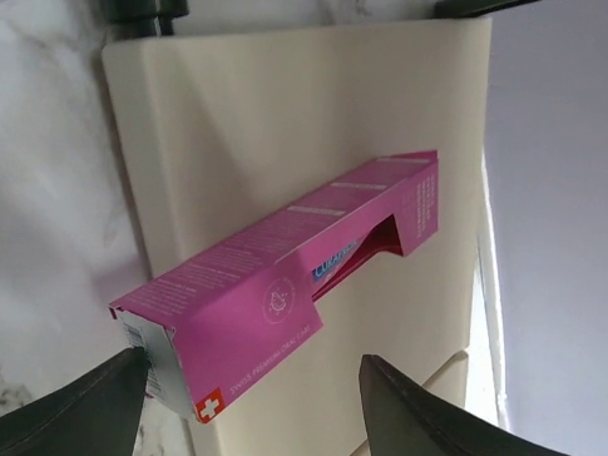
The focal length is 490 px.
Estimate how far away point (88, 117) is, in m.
0.16
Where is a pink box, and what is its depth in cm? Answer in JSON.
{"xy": [217, 321], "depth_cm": 14.4}
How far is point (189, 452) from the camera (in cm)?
23.6
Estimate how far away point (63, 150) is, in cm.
16.1
